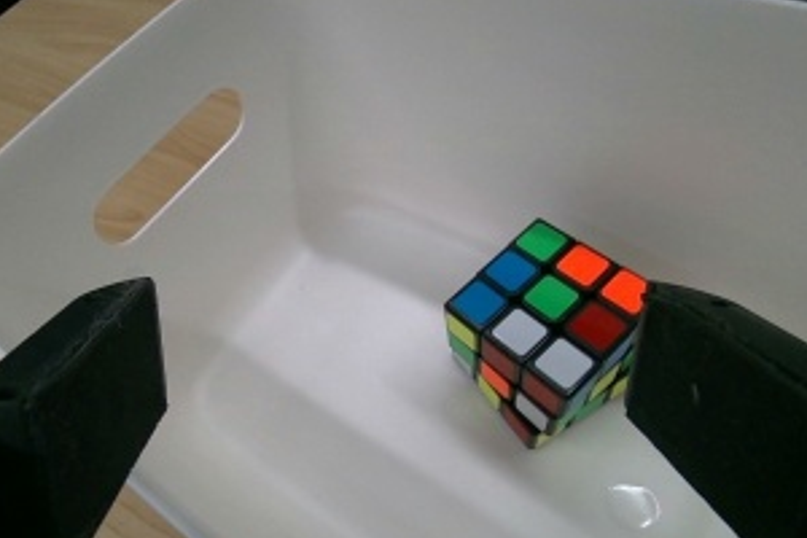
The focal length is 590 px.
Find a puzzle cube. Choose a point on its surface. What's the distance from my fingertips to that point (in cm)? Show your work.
Where the fingertips would meet: pixel (394, 324), depth ≈ 11.2 cm
Puzzle cube: pixel (542, 316), depth ≈ 21.3 cm
Forward = object depth − fingertip depth = 21.3 − 11.2 = 10.1 cm
Right of the fingertips ≈ 6.2 cm
Down from the fingertips ≈ 0.3 cm
Straight-line distance = √(forward² + right² + down²) = √(10.1² + 6.2² + 0.3²) = 11.9 cm
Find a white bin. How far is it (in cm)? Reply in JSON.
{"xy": [679, 117], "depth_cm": 19.0}
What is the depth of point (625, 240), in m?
0.24
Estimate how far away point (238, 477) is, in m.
0.27
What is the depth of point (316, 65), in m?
0.26
